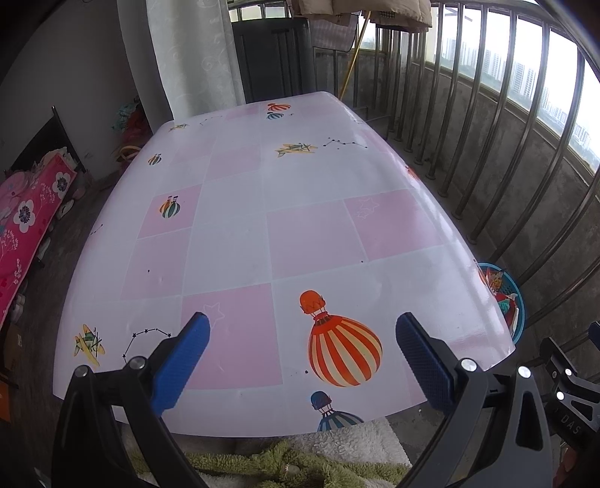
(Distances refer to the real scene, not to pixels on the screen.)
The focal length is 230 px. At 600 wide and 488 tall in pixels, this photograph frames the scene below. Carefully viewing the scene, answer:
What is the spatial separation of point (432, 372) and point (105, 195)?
2.072 metres

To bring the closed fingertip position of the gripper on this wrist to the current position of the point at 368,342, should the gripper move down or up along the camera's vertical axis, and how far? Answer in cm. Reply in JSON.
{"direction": "down", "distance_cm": 4.0}

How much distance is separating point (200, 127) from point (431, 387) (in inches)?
25.95

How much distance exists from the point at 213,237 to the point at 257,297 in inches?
3.91

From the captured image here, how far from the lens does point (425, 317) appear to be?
0.181 m

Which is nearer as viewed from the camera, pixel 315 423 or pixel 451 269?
pixel 315 423

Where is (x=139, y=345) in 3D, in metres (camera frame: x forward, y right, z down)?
(0.180, -0.164, 0.095)

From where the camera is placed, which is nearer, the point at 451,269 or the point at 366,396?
the point at 366,396

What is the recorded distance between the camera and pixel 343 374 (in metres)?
0.162

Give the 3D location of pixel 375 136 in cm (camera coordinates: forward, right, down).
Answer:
(38.9, 14.7, -22.4)

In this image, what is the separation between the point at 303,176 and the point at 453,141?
98.8cm

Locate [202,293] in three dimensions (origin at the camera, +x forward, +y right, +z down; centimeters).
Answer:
(21.5, -9.8, 4.1)

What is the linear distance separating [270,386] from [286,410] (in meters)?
0.024

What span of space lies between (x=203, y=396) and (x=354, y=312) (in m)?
0.151

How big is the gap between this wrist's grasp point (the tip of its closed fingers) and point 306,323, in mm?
66

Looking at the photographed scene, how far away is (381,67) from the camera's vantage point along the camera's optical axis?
1.177m

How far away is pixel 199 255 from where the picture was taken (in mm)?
244

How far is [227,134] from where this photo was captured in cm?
44.3

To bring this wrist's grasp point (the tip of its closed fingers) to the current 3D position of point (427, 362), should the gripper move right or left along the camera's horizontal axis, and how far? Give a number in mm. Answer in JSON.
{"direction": "right", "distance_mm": 51}

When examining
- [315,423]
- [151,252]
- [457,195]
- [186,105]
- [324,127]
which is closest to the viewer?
[315,423]

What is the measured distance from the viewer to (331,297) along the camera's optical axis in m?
0.204

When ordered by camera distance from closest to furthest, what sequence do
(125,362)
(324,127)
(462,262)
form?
1. (125,362)
2. (462,262)
3. (324,127)

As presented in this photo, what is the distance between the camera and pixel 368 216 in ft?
0.851

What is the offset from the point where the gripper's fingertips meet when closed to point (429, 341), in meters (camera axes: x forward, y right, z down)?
(-0.052, 0.053, 0.002)

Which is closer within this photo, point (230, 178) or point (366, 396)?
point (366, 396)

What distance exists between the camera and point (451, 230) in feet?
0.783

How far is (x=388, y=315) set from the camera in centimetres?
18.8
